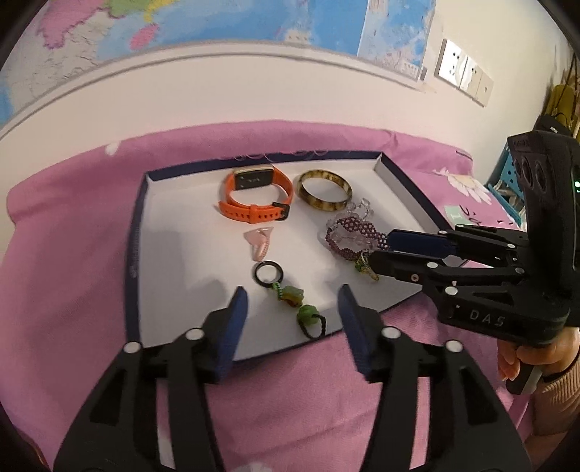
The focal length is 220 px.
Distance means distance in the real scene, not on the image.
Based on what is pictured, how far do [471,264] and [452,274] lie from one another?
0.590 ft

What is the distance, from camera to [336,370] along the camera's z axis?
128mm

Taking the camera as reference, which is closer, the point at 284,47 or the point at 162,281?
the point at 162,281

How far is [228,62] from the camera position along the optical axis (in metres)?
0.199

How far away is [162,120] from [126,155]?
6.4 centimetres

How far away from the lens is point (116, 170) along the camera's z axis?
0.693 ft

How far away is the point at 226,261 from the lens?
16.8cm

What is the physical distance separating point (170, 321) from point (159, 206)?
4.63 inches

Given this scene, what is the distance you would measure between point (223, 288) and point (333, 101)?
28.6 cm

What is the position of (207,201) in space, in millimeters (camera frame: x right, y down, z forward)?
(-82, -32, 205)

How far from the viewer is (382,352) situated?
6.8cm

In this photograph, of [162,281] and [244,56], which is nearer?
[162,281]

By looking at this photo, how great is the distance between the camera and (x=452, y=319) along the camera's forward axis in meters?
0.083

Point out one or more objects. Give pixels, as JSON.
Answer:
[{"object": "pink cloth", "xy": [73, 254]}, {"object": "black ring", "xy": [267, 273]}]

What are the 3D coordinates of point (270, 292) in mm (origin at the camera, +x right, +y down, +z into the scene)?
(-16, 42, 158)

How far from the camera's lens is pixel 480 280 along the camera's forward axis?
87 mm

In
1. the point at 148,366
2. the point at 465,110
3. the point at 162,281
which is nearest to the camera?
the point at 148,366

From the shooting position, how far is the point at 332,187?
250mm
